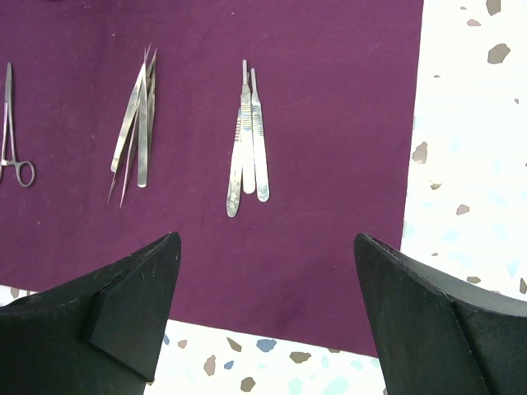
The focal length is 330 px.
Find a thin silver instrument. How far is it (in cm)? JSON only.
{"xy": [260, 160], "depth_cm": 30.0}
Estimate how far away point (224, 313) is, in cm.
30.5
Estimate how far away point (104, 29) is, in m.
0.337
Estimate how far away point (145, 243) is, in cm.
32.3
